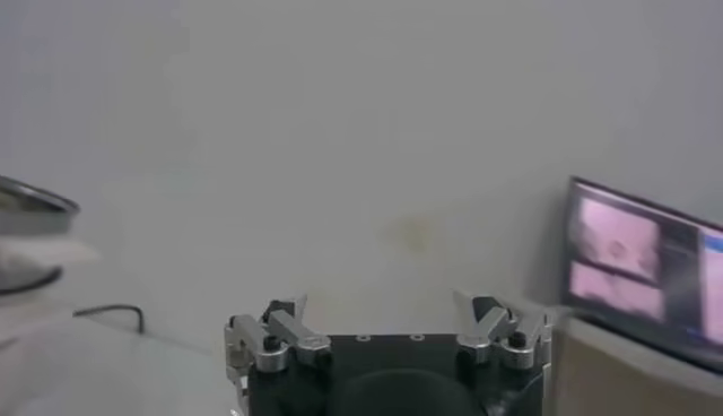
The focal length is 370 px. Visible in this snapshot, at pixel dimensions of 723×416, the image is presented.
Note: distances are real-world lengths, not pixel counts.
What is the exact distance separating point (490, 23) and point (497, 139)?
0.743 ft

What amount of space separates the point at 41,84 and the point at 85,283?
1.201 feet

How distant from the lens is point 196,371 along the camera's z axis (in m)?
0.584

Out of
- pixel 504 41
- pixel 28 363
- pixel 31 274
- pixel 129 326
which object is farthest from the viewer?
pixel 504 41

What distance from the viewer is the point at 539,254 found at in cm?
72.1

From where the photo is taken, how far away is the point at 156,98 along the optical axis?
67.8 centimetres

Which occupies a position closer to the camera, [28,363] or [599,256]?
[28,363]

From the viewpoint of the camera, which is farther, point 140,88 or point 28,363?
point 140,88

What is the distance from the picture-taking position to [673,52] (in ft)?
2.470

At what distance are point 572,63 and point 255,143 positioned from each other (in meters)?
0.635

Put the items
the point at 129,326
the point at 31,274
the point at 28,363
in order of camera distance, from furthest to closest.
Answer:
the point at 129,326 → the point at 28,363 → the point at 31,274

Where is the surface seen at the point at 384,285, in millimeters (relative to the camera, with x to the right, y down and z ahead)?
(38, 130, 693)

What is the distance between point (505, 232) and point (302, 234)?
38.7 cm

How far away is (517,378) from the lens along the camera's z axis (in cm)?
14.7

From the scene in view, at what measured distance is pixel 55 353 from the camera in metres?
0.517

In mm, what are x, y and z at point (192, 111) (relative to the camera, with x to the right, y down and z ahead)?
(-316, -191, 681)

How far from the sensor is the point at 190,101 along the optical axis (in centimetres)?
68.2

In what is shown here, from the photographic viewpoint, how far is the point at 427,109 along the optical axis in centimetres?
70.6

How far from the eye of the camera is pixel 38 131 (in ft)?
2.168

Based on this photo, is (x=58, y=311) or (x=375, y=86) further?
(x=375, y=86)

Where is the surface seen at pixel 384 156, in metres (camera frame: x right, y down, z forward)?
(0.038, -0.109, 0.697)

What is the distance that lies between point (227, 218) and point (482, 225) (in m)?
0.476

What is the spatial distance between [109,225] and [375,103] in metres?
0.531
